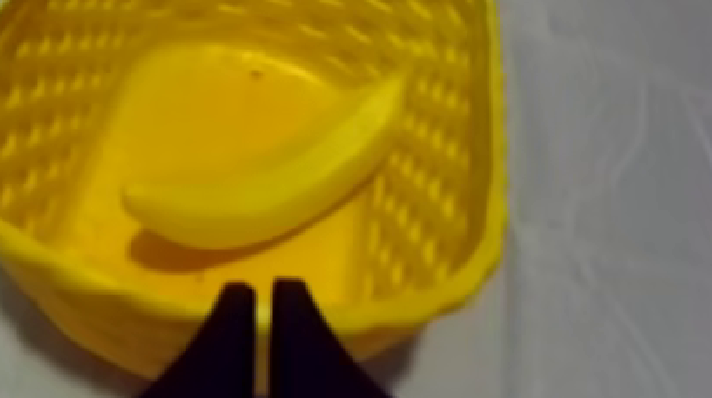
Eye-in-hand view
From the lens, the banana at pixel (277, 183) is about 11 inches away.
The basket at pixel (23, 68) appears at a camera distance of 9 inches.
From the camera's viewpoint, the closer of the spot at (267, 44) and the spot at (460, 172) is the spot at (460, 172).
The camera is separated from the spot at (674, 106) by 18 inches.
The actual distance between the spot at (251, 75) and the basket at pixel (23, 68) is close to 6 inches.
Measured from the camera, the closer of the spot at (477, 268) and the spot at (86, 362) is the spot at (477, 268).
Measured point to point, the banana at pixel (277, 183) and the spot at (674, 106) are 12 inches apart.
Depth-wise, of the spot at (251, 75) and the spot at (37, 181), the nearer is the spot at (37, 181).
